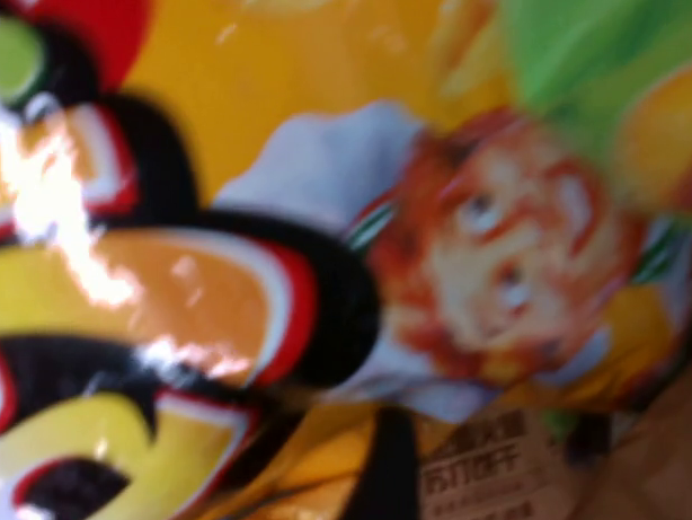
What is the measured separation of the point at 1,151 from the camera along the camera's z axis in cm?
9.4

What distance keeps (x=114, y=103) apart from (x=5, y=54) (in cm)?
1.5

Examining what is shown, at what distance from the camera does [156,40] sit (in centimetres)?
9.5

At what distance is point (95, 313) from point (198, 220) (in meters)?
0.020

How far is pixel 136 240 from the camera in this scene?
0.100m

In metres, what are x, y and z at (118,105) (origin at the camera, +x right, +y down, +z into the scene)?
(-0.031, -0.021, 0.096)

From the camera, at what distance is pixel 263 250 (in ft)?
0.340

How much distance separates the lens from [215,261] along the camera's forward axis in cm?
10.3

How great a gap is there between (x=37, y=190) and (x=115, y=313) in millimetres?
20

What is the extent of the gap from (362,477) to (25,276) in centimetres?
5.5

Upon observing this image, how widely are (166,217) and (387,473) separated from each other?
0.157ft

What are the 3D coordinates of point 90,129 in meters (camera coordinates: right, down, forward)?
(-0.035, -0.018, 0.096)

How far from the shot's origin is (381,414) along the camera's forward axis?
110mm

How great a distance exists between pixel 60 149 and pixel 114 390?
3.7 cm

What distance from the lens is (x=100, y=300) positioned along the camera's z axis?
0.101m

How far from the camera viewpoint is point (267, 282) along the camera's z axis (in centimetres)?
10.5

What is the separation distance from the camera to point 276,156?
101 millimetres

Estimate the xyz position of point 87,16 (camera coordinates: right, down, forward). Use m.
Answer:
(-0.035, -0.033, 0.093)
